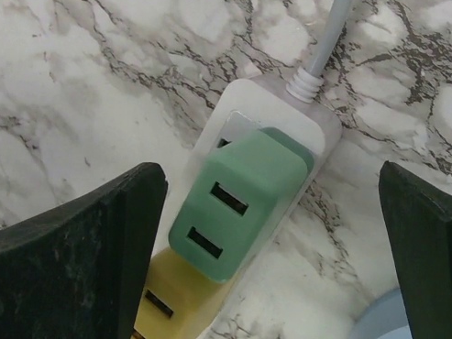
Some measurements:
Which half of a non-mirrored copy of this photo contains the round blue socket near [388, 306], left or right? Right.
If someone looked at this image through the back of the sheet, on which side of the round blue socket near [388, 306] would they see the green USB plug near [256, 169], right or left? Right.
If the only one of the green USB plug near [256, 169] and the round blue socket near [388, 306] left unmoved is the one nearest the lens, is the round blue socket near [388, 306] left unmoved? No.
